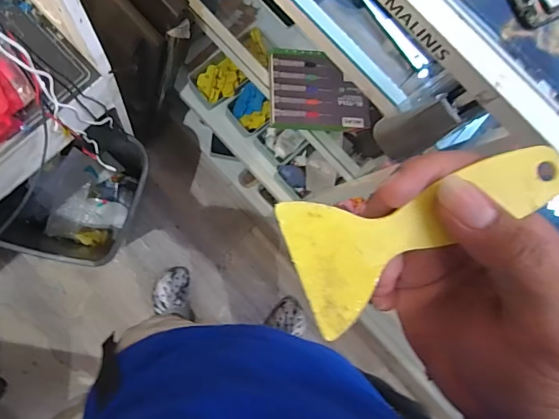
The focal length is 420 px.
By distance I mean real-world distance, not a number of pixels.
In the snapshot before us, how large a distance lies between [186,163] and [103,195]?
0.960 ft

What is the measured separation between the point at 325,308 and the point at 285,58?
687mm

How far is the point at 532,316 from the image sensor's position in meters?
0.17

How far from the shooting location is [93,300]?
123.2 centimetres

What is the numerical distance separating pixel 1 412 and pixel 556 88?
4.829 ft

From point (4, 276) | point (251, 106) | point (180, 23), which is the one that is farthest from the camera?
point (4, 276)

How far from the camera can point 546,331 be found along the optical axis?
0.17 m

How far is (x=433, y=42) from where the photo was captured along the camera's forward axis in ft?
1.28

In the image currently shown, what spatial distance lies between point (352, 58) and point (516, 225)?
47.5 cm

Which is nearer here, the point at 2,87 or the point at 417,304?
the point at 417,304

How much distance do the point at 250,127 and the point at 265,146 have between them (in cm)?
6.3

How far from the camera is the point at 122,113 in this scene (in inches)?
29.53

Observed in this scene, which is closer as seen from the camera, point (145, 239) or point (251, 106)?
point (251, 106)

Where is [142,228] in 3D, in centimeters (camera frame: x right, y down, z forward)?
(-44.1, 5.9, 127.9)

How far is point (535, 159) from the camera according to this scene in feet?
0.64

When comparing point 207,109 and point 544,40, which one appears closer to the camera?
point 544,40

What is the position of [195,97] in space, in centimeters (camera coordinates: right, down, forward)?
(-22.4, -29.4, 104.7)

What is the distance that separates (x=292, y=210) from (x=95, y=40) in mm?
467

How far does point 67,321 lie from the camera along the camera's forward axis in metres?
1.22

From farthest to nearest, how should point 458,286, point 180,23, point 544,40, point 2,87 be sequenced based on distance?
point 180,23 > point 2,87 > point 544,40 > point 458,286

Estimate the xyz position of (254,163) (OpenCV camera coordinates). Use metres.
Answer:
(-0.073, -0.123, 1.085)

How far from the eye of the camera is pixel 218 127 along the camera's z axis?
3.518 feet

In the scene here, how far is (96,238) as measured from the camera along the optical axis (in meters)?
1.11
